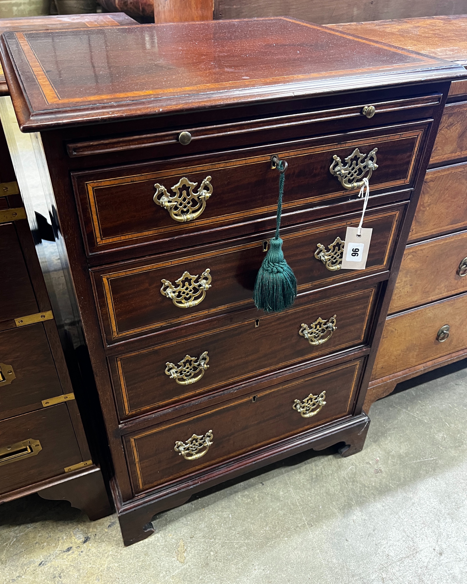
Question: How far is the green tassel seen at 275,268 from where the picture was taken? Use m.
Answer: Around 0.923 metres.

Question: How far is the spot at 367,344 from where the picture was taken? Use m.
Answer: Around 1.188 metres.

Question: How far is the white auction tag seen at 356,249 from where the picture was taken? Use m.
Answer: Around 1.024 metres.

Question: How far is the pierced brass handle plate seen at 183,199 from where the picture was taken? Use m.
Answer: Around 0.856 metres.

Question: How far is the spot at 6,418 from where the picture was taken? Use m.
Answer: Around 1.015 metres.

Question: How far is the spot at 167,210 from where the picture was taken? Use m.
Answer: Around 0.851 metres.

